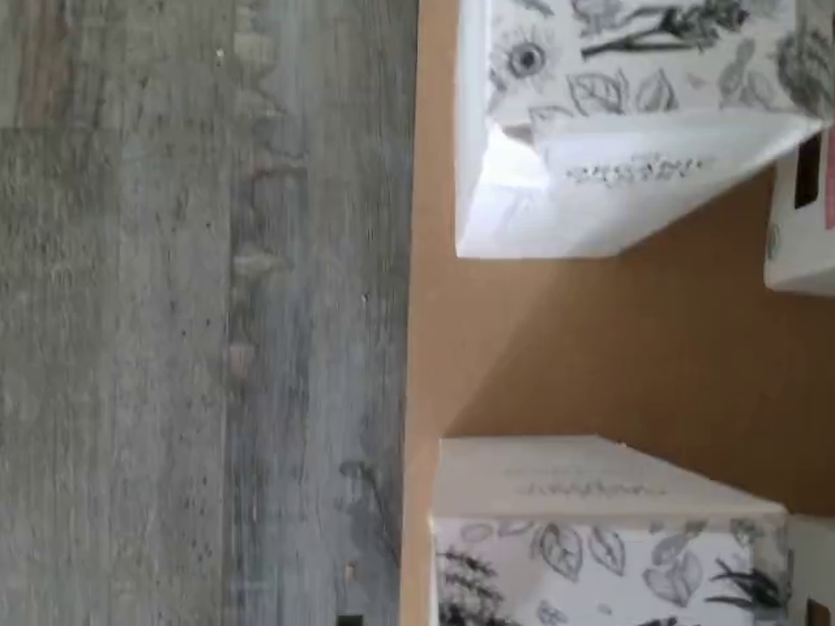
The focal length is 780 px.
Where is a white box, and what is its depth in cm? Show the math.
Location: (583, 531)
Opposite edges: (432, 531), (784, 531)
Span in the image = 784 - 432 = 352 px
Actual span: about 6.1 cm
Distance = focal length * actual span / span in the image = 780 * 6.1 / 352 = 13.5 cm
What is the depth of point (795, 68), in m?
0.14
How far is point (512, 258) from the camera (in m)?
0.33
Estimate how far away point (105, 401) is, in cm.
39.3
